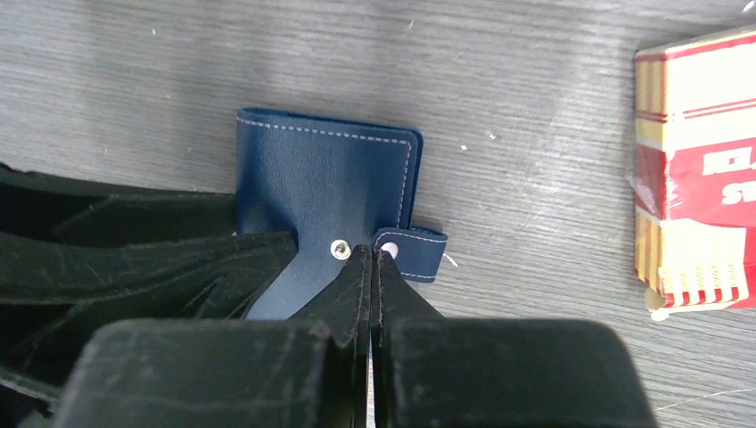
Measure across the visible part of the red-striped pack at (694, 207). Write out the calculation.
True size ≈ 9.6 cm
Edge pixels: (694, 39), (694, 310)
Size in the image = 310 - 39 = 271 px
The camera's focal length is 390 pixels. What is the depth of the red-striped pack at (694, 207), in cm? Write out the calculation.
Depth = focal length · true size / size in the image = 390 · 9.6 / 271 = 13.8 cm
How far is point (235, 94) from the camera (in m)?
0.164
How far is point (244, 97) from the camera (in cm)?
16.4
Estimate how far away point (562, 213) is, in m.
0.162
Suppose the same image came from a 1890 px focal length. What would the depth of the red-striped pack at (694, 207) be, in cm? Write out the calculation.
Depth = focal length · true size / size in the image = 1890 · 9.6 / 271 = 67.0 cm
